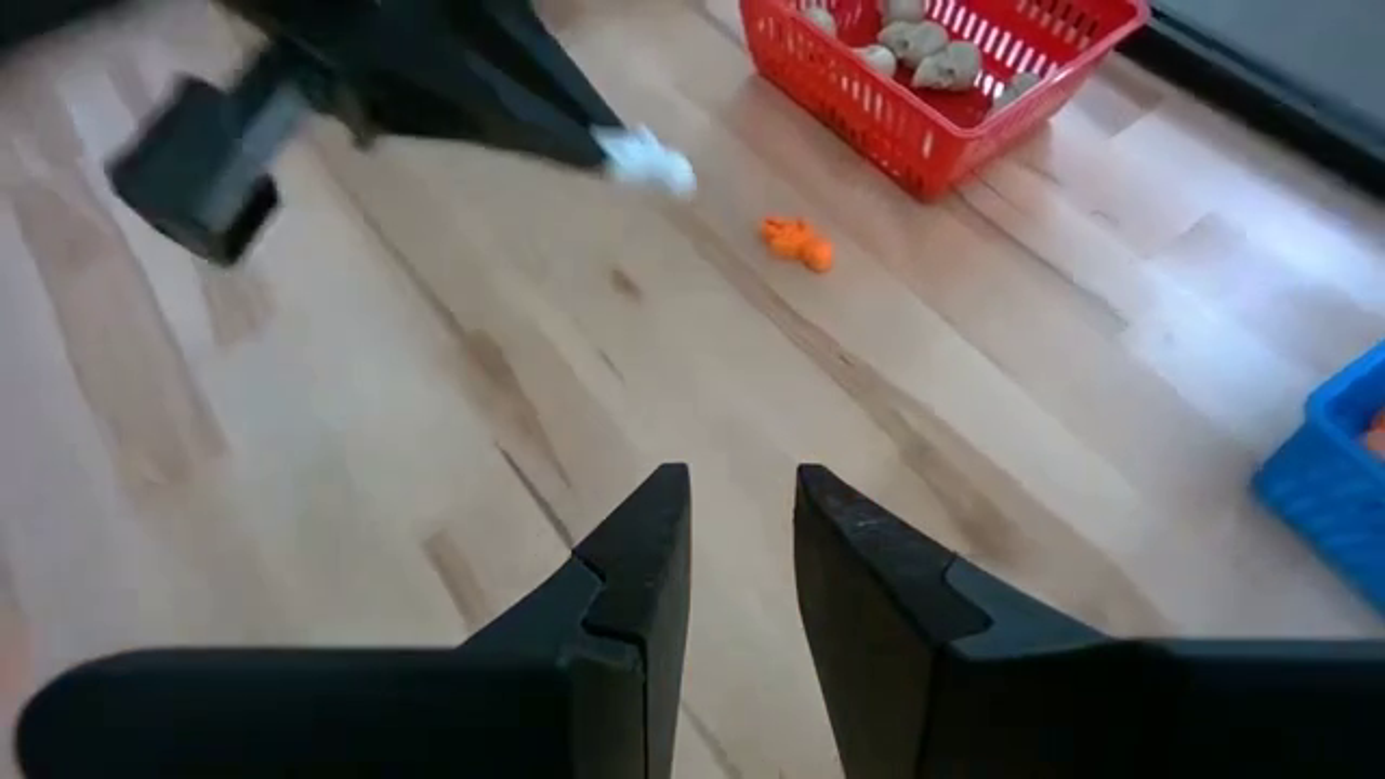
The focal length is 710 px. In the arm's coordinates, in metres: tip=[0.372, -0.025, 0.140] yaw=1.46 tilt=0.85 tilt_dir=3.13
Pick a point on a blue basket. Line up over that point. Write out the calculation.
Blue basket: at (1321, 483)
Spot straight below the gripper: (769, 646)
Error right in the picture: about 0.175 m
Error up in the picture: about 0.043 m
Picture right, in the arm's axes = (cos(yaw), sin(yaw)) = (cos(1.46), sin(1.46)) = (0.111, 0.994)
Picture up, in the arm's axes = (-sin(yaw), cos(yaw)) = (-0.994, 0.111)
Move = error right * picture right + error up * picture up = 0.175 * (0.111, 0.994) + 0.043 * (-0.994, 0.111) = (-0.023, 0.179) m
New position = tip + move = (0.372, -0.025) + (-0.023, 0.179) = (0.349, 0.154) m
Length of the move = sqrt((-0.023)^2 + 0.179^2) = 0.180 m
Lined up already (within 0.02 m)? 0.180 >= 0.02, so no
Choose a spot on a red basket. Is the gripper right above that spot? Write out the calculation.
Red basket: at (925, 133)
Spot straight below the gripper: (769, 646)
Error right in the picture: about 0.073 m
Error up in the picture: about 0.188 m
Picture right, in the arm's axes = (cos(yaw), sin(yaw)) = (cos(1.46), sin(1.46)) = (0.111, 0.994)
Picture up, in the arm's axes = (-sin(yaw), cos(yaw)) = (-0.994, 0.111)
Move = error right * picture right + error up * picture up = 0.073 * (0.111, 0.994) + 0.188 * (-0.994, 0.111) = (-0.179, 0.093) m
New position = tip + move = (0.372, -0.025) + (-0.179, 0.093) = (0.193, 0.068) m
Length of the move = sqrt((-0.179)^2 + 0.093^2) = 0.202 m
Lined up (within 0.02 m)? 0.202 >= 0.02, so no
